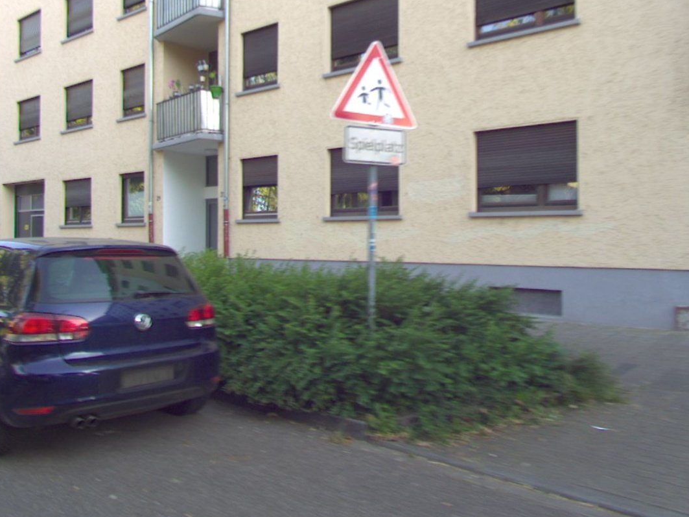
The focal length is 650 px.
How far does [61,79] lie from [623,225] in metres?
16.9

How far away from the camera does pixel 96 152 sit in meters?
18.1

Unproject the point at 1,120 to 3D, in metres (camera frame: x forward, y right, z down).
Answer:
(22.20, -11.75, -4.61)

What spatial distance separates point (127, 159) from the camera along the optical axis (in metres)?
17.0

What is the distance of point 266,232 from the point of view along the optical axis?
13.6 metres

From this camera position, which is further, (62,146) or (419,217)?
(62,146)

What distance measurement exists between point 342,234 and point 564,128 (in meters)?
4.53

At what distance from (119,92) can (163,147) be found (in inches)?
122

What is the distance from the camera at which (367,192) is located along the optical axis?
12080 mm

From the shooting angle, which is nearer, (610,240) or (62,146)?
(610,240)

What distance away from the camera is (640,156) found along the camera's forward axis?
28.5 ft

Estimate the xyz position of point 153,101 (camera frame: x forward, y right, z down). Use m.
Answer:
(16.18, -4.80, -3.84)

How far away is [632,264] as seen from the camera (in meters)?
8.79

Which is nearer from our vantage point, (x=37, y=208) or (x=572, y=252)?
(x=572, y=252)

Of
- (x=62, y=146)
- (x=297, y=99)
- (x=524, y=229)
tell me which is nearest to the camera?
(x=524, y=229)

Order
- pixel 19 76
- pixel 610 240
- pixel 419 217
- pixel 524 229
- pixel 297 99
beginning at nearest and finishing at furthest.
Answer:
1. pixel 610 240
2. pixel 524 229
3. pixel 419 217
4. pixel 297 99
5. pixel 19 76

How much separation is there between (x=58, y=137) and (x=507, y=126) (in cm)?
1477

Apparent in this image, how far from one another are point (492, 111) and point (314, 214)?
4.16 metres

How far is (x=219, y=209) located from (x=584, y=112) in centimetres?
833

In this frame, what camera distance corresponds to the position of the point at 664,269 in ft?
28.0

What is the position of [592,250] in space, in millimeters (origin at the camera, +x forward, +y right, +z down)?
(9167, 3551, -109)

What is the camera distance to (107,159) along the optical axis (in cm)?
1765

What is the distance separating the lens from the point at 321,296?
6.22 m
